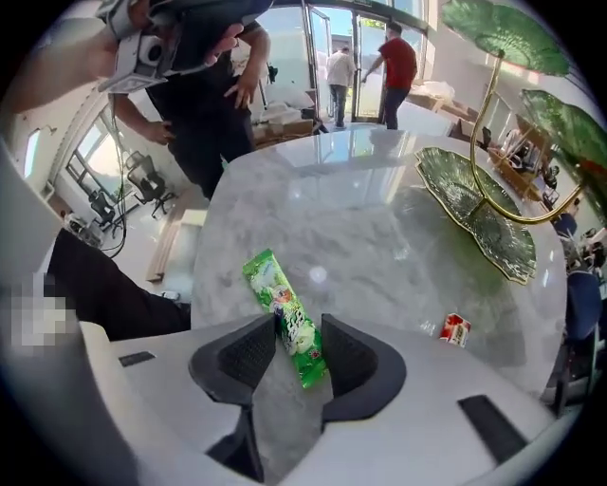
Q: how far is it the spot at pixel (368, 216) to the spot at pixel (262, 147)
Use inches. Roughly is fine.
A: 66 in
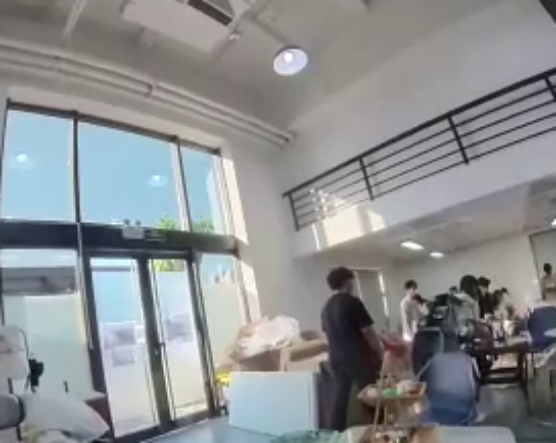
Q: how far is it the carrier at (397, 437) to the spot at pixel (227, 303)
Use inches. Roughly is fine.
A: 148 in
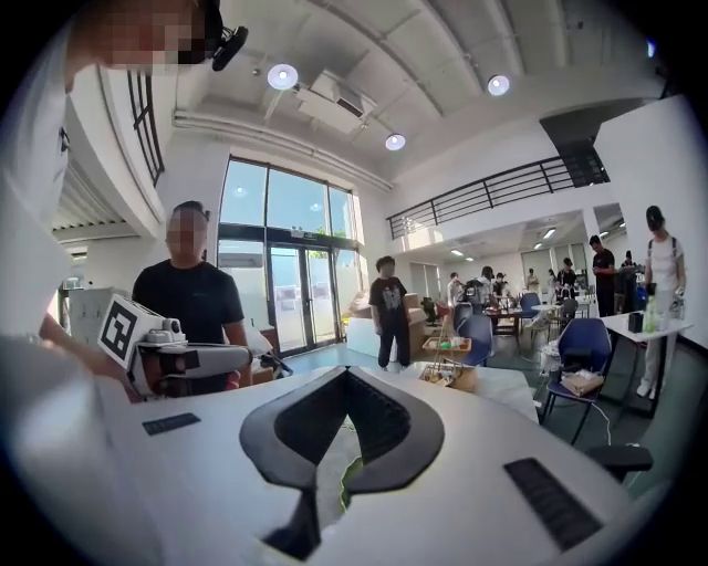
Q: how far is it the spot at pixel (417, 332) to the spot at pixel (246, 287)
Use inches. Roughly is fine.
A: 131 in
